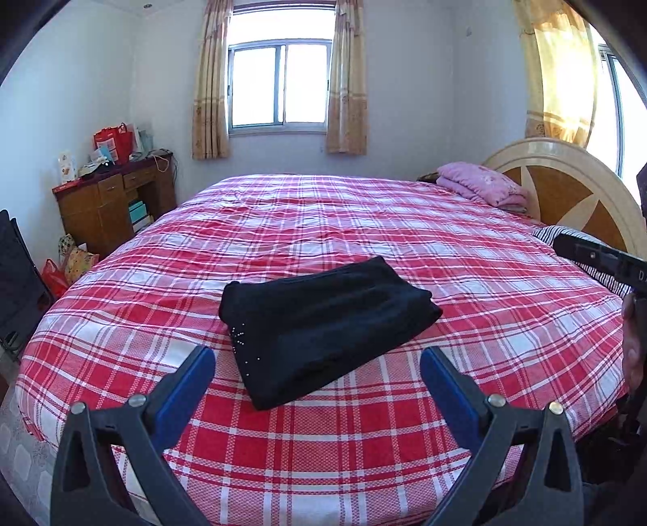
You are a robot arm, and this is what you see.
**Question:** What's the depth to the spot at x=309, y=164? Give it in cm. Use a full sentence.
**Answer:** The estimated depth of the spot at x=309, y=164 from the camera is 216.6 cm.

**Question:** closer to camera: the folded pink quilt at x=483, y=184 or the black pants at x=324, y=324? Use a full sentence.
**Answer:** Comparing the folded pink quilt at x=483, y=184 with the black pants at x=324, y=324, the nearer to the camera is the black pants.

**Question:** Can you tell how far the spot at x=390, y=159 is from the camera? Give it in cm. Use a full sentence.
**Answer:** From the viewpoint of this photo, the spot at x=390, y=159 is 213.0 cm away.

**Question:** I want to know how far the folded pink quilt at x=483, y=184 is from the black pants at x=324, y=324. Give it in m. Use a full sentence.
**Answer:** The black pants at x=324, y=324 lies at a distance from the folded pink quilt at x=483, y=184 of about 1.348 m.

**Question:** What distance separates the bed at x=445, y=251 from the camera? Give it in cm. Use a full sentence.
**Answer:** Relative to the camera, the bed at x=445, y=251 sits at a depth of 56.0 cm.

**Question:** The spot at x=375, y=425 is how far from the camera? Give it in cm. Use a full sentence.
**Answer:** The distance from the camera to the spot at x=375, y=425 is 21.6 cm.

